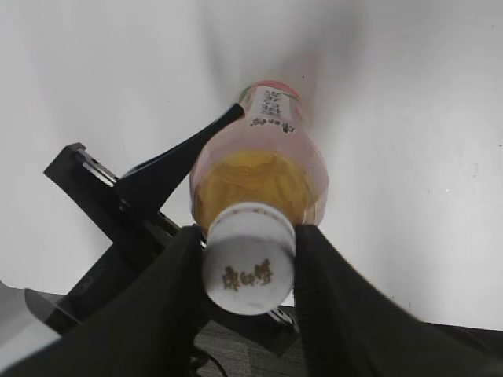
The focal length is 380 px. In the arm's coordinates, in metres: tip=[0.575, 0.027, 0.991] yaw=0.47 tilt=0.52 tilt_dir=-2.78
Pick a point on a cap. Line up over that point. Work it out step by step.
Cap: at (249, 269)
Where the gripper would land: (249, 255)
Error right in the picture ≈ 0.005 m
Error up in the picture ≈ 0.002 m
Picture right, in the arm's axes = (cos(yaw), sin(yaw)) = (cos(0.47), sin(0.47)) = (0.892, 0.453)
Picture up, in the arm's axes = (-sin(yaw), cos(yaw)) = (-0.453, 0.892)
Move = error right × picture right + error up × picture up = 0.005 × (0.892, 0.453) + 0.002 × (-0.453, 0.892) = (0.004, 0.004) m
New position = tip + move = (0.575, 0.027) + (0.004, 0.004) = (0.579, 0.031) m
Length of the move = √(0.004² + 0.004²) = 0.006 m
Already lined up (within 0.02 m)? 0.006 < 0.02, so yes
